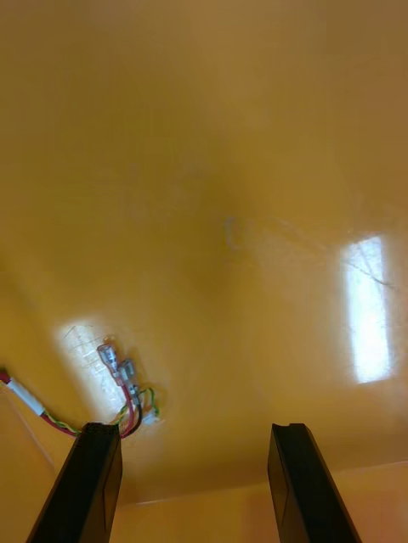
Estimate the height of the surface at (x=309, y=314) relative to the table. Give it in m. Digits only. 0.000
